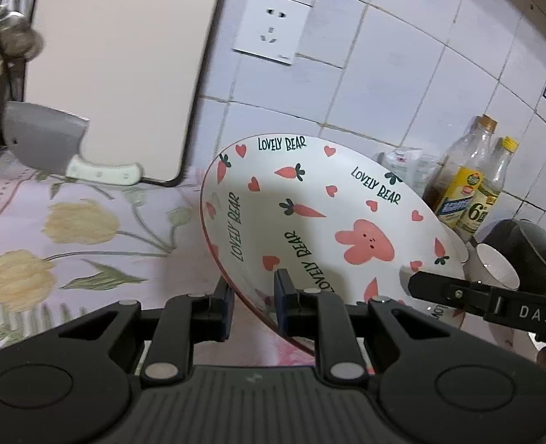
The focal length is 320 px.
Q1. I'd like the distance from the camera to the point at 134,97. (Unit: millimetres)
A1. ~368 millimetres

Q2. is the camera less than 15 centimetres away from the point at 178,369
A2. yes

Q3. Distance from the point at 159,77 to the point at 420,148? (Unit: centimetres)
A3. ~44.3 centimetres

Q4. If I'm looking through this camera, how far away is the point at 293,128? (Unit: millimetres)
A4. ~474 millimetres

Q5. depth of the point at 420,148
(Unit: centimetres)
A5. ~51.6 centimetres

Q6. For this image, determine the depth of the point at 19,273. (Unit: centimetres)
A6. ~25.9 centimetres

